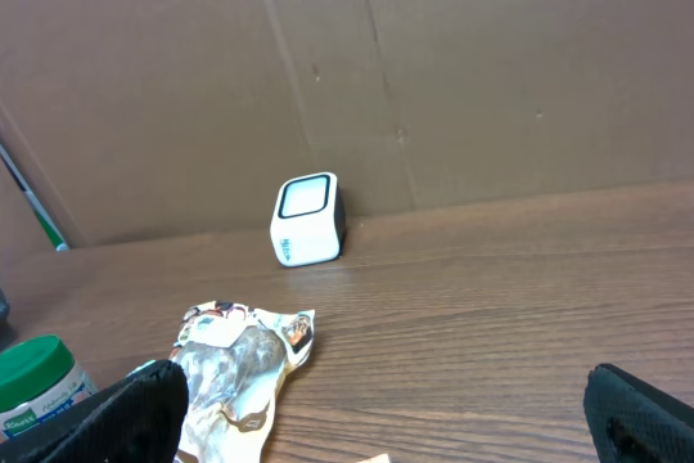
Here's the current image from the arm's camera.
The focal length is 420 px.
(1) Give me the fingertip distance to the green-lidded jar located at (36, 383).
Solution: 37.5 cm
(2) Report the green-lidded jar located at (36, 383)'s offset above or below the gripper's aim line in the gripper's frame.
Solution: down by 17.7 cm
